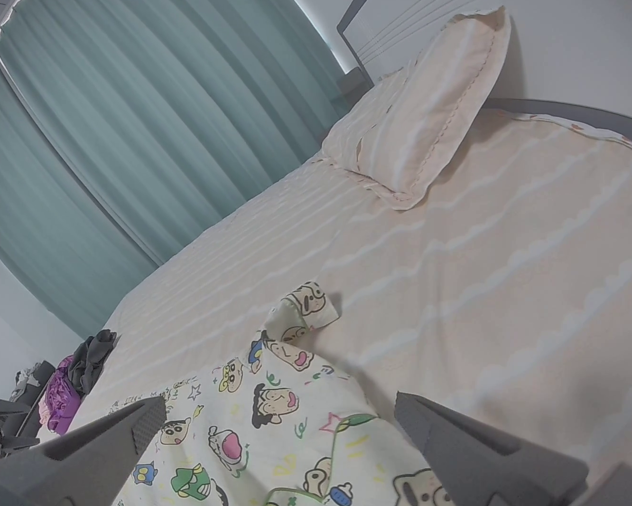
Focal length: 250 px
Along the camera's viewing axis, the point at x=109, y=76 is 0.99 metres out.
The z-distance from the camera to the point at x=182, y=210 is 1.48 metres.
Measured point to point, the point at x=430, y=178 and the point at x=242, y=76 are 1.35 metres apart.
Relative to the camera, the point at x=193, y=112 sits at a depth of 1.23 metres.
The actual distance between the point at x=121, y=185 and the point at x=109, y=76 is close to 0.73 metres.
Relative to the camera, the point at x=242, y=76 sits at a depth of 1.21 metres.
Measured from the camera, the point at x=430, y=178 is 0.38 metres away.
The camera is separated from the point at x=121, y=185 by 1.32 metres.
